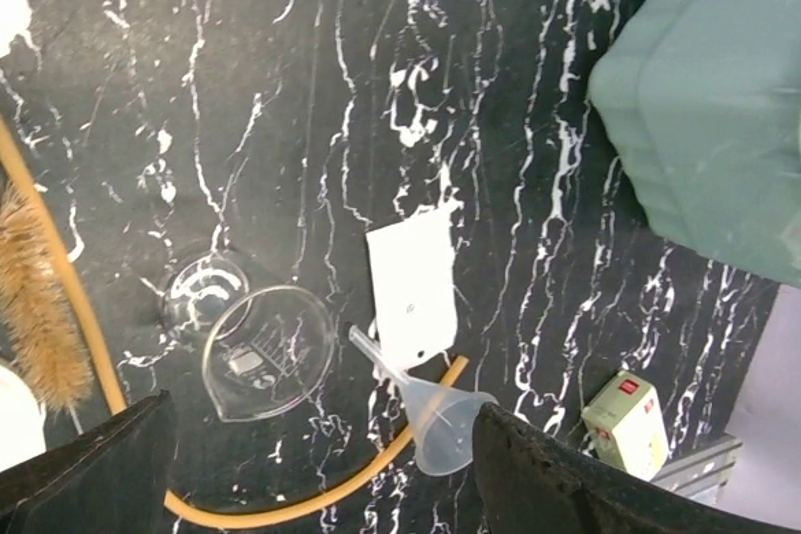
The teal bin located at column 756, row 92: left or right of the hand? right
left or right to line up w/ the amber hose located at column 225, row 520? left
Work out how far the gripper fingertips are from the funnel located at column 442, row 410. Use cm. 23.2 cm
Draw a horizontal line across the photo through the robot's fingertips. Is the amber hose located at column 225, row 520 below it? yes
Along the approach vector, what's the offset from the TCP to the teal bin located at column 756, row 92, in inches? 7.0 in
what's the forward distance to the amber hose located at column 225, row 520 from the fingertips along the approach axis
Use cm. 5.4 cm
